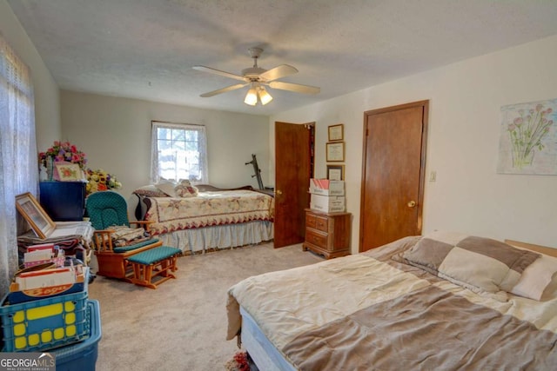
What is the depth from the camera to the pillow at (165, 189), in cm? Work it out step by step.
Edges: (158, 182), (177, 196)
Physical size across the view ~ 37.2 cm
Size in pixels = sqrt((177 - 158)**2 + (196 - 182)**2) = 24 px
Focal length ~ 260 px
Distance = focal length * physical size / size in pixels = 260 * 37.2 / 24 = 403.0 cm
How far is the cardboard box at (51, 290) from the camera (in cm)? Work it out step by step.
Edges: (3, 304), (89, 275)
Physical size across the view ~ 37.2 cm
Size in pixels = sqrt((89 - 3)**2 + (304 - 275)**2) = 91 px
Distance = focal length * physical size / size in pixels = 260 * 37.2 / 91 = 106.3 cm
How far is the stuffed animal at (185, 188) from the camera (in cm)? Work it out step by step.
Edges: (174, 189), (198, 189)
Physical size across the view ~ 37.3 cm
Size in pixels = 198 - 174 = 24 px
Distance = focal length * physical size / size in pixels = 260 * 37.3 / 24 = 404.1 cm
